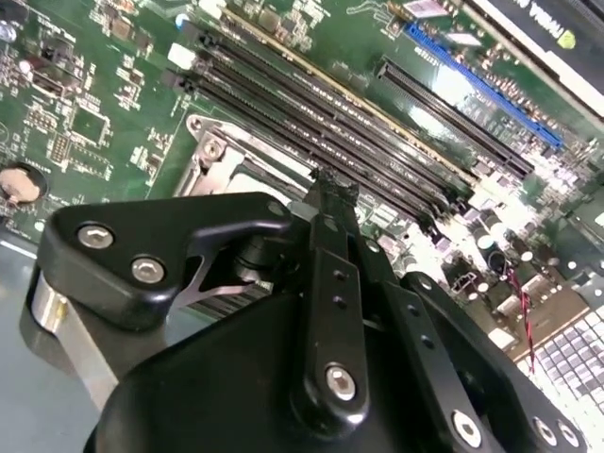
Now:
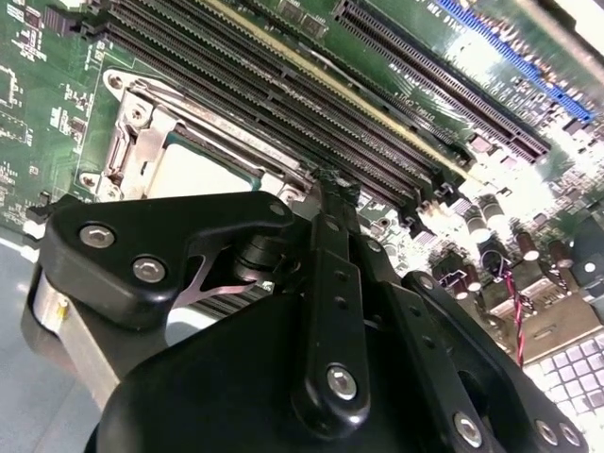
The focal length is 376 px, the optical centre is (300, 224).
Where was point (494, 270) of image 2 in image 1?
[500, 270]
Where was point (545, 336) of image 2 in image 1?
[545, 324]
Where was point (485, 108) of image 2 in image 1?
[485, 138]
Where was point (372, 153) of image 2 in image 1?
[399, 177]
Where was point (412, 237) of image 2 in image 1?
[434, 244]
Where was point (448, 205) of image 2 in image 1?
[462, 215]
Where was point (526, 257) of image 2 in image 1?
[523, 257]
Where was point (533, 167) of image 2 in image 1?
[522, 184]
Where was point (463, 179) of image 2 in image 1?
[471, 195]
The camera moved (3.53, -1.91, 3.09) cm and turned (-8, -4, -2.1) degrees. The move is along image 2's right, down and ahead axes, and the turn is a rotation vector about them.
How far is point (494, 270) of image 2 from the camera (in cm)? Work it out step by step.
Match in image 1: (500, 270)
Lens distortion: small
With the camera's turn undone = (500, 270) rotated by (8, 4, 2.1) degrees = (532, 226)
Disparity in y = 226 - 270 = -44 px
Pixels from centre = 226 - 224 = 2 px
Depth = (focal length * move down - pixels from centre * move ahead) / disparity = (376 * (-1.91) - 2 * 3.09) / (-44) = (-718.16 - 6.18) / (-44) = -724.34 / (-44) = 16.5 cm
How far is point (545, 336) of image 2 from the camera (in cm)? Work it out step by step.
Match in image 1: (545, 324)
Lens distortion: small
With the camera's turn undone = (545, 324) rotated by (8, 4, 2.1) degrees = (573, 282)
Disparity in y = 282 - 336 = -54 px
Pixels from centre = 282 - 224 = 58 px
Depth = (focal length * move down - pixels from centre * move ahead) / disparity = (376 * (-1.91) - 58 * 3.09) / (-54) = (-718.16 - 179.22) / (-54) = -897.38 / (-54) = 16.6 cm
